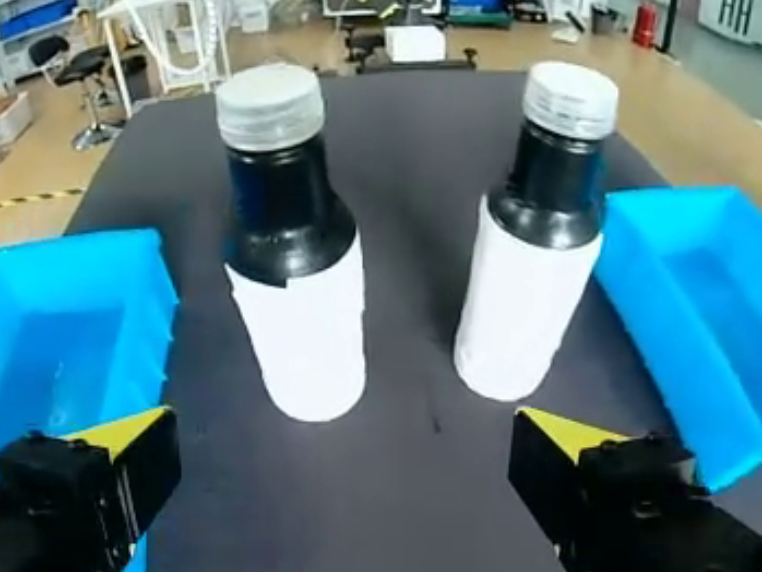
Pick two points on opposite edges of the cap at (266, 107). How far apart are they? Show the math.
Physical span ≈ 3.7 cm
Edges: (219, 116), (323, 98)
Span in pixels = √((323 - 219)² + (116 - 98)²) = 106 px
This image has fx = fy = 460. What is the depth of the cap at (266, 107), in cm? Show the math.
Distance = focal length × physical span / span in pixels = 460 × 3.7 / 106 = 16.1 cm
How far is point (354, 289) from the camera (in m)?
0.211
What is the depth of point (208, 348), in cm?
30.7
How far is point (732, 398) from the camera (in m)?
0.192
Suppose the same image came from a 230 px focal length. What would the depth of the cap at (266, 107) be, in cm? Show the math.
Distance = focal length × physical span / span in pixels = 230 × 3.7 / 106 = 8.0 cm
